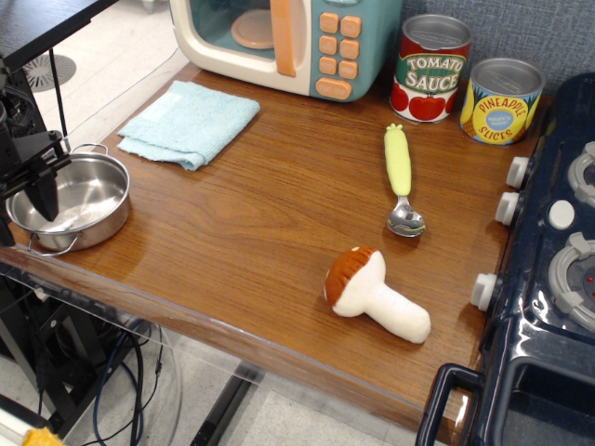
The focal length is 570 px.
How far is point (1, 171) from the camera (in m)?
0.40
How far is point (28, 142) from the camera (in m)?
0.42
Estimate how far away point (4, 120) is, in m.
0.37
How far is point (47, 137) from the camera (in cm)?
42.4
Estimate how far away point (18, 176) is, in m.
0.42
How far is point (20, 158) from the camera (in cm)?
40.7
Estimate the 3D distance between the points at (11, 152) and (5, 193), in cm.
3.8
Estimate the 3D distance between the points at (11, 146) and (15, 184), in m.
0.04
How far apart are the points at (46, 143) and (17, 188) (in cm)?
4.0
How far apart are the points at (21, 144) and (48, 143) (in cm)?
1.9
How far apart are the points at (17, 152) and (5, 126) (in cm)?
2.5
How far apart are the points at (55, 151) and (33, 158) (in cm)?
2.5
